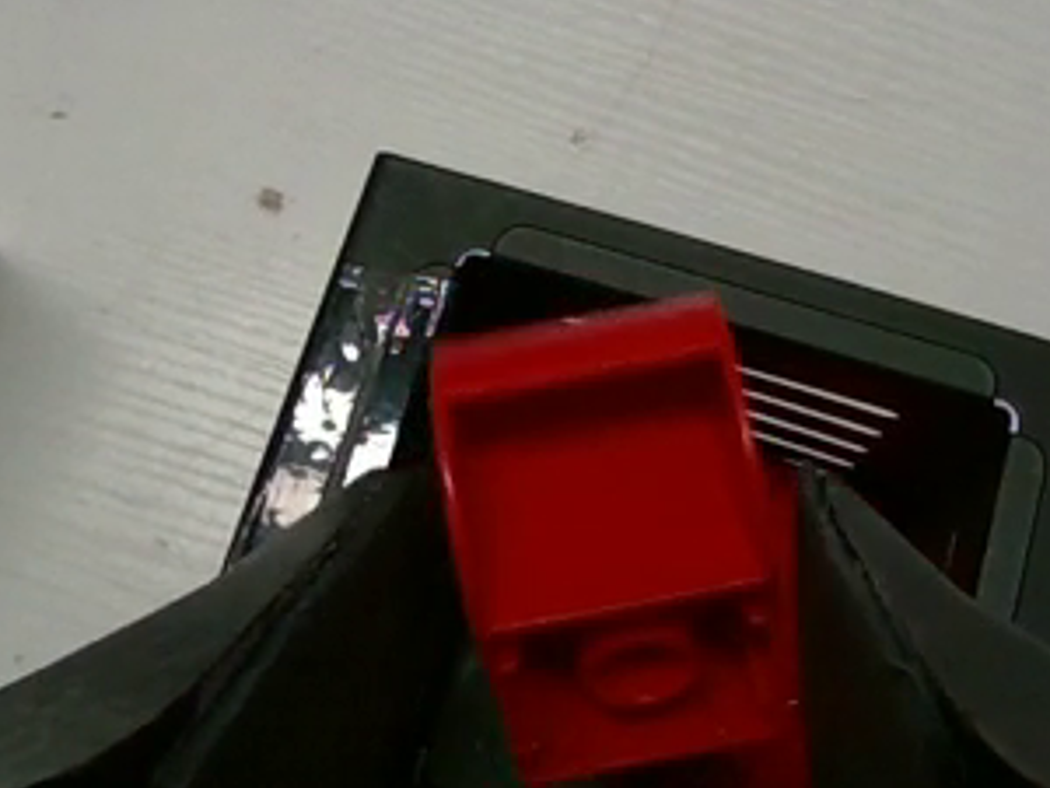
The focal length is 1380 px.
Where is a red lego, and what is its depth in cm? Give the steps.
Pixel: (600, 464)
Endpoints: (572, 319), (660, 762)
Apparent size = √((660 − 572)² + (762 − 319)²) = 452 px
True size ≈ 5.0 cm
Depth = focal length × true size ÷ apparent size = 1380 × 5.0 ÷ 452 = 15.3 cm
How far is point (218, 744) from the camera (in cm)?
8.5
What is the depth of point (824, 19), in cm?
33.5
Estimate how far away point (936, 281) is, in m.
0.320
